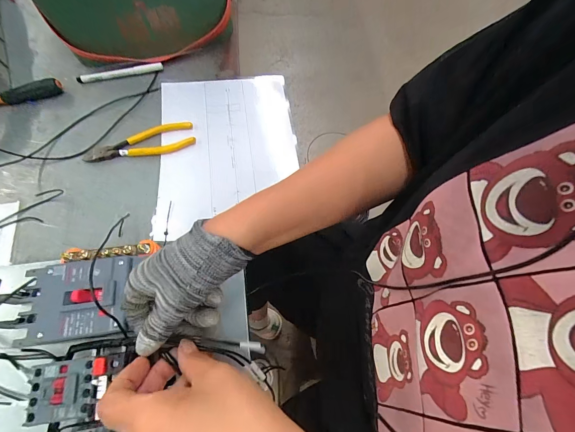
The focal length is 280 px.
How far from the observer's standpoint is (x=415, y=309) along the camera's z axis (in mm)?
196

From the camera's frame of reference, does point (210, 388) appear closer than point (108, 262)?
Yes

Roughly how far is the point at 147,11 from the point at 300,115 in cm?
85.7

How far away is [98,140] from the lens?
432 mm

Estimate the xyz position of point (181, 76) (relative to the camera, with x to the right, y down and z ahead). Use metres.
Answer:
(-0.189, -0.248, 0.497)

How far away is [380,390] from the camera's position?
22.0 centimetres

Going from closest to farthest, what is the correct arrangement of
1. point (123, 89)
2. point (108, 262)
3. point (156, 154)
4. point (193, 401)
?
1. point (193, 401)
2. point (108, 262)
3. point (156, 154)
4. point (123, 89)

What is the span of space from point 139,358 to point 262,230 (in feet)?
0.483

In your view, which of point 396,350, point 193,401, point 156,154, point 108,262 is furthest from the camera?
point 156,154

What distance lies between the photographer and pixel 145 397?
18.3cm

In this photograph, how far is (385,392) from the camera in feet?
0.698

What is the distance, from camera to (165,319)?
0.224 metres

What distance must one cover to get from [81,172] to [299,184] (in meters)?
0.354

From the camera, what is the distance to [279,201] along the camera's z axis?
0.830 ft

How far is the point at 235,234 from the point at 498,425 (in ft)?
0.624

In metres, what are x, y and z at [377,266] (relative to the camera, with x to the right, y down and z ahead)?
(0.084, 0.047, 0.262)

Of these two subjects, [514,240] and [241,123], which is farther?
[241,123]

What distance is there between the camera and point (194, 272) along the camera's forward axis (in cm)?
21.9

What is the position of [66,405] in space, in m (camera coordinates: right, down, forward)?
(-0.184, 0.157, 0.231)

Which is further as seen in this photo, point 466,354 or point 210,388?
point 210,388

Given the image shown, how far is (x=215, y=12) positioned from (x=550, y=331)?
57.7 cm

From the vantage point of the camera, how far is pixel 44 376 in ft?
0.783

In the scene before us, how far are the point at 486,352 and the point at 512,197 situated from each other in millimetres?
79
